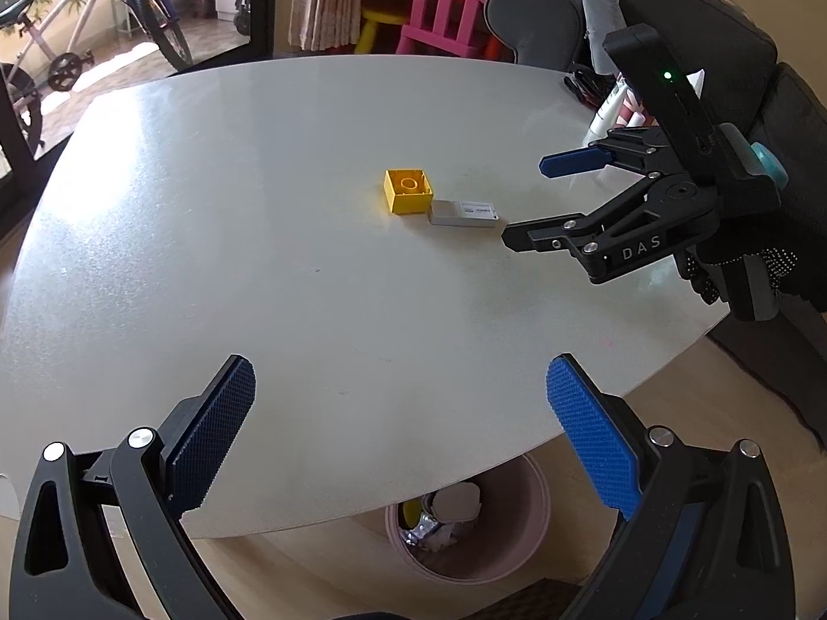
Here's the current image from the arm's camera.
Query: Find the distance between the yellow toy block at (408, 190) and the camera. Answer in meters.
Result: Around 0.282 m
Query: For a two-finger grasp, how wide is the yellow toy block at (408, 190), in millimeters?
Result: Around 39 mm
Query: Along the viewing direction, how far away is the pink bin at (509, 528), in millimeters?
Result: Around 412 mm
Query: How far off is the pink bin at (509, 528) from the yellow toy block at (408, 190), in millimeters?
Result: Around 493 mm
